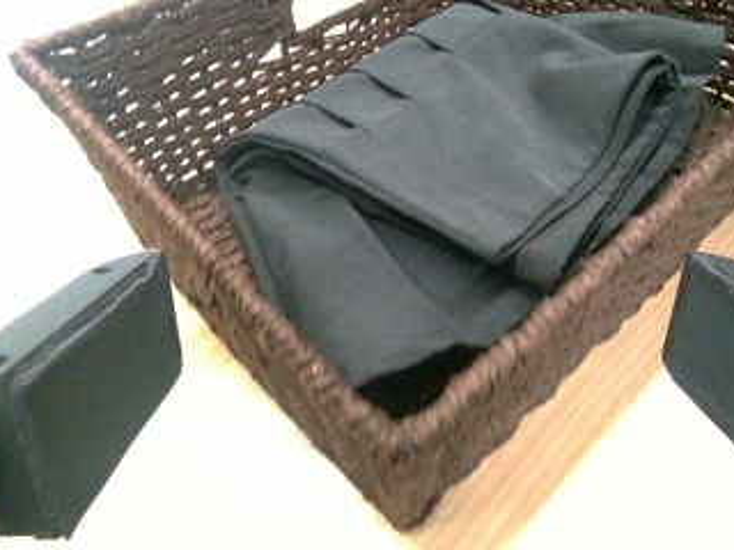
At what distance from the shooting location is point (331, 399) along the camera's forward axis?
0.435ft

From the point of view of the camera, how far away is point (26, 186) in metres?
0.36

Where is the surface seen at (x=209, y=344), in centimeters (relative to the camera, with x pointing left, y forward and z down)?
(8.7, 28.1, 3.9)

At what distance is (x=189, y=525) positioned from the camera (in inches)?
9.01

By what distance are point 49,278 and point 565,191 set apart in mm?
311

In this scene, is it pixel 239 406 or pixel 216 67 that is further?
pixel 216 67

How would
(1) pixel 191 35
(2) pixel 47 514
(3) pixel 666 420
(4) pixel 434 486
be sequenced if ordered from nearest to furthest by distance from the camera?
(2) pixel 47 514, (4) pixel 434 486, (3) pixel 666 420, (1) pixel 191 35

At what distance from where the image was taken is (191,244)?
0.17 m

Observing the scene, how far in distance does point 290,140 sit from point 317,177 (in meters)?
0.03

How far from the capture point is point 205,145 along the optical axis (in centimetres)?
33.2

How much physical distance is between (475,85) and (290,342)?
239 mm

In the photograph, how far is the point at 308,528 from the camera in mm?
225

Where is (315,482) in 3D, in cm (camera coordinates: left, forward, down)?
(2.4, 23.5, 9.8)

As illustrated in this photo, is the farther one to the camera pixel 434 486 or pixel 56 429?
pixel 434 486

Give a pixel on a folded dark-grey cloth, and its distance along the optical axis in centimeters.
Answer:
(441,173), 27.7 centimeters

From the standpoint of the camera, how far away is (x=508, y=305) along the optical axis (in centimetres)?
24.4

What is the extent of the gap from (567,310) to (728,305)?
71 millimetres

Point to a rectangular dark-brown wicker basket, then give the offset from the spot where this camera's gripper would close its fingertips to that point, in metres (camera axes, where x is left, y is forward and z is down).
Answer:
[283, 333], offset (0.039, 0.031, 0.015)

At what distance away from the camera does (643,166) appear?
0.939ft
